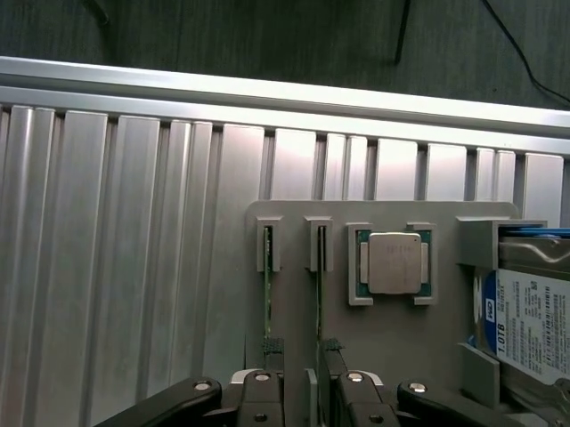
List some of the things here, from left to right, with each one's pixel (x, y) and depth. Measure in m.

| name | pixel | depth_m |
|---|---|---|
| green RAM stick | [267, 271] | 0.232 |
| green RAM stick | [320, 286] | 0.240 |

